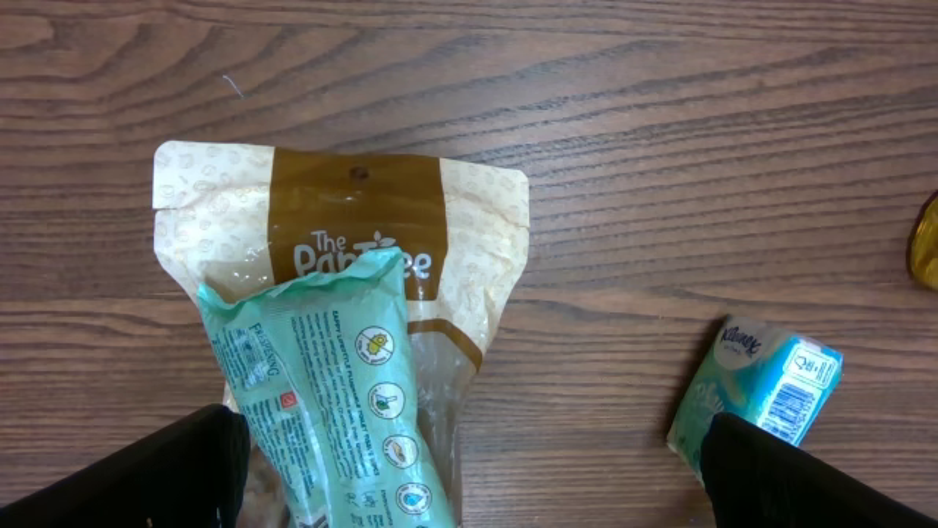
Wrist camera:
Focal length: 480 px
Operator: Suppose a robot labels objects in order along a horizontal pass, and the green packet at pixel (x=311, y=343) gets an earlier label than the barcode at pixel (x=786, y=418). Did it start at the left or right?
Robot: Left
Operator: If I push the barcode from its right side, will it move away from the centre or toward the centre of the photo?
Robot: Toward the centre
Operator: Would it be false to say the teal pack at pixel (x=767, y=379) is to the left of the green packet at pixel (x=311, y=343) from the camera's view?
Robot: Yes
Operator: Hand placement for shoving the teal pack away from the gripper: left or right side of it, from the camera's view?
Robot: Left
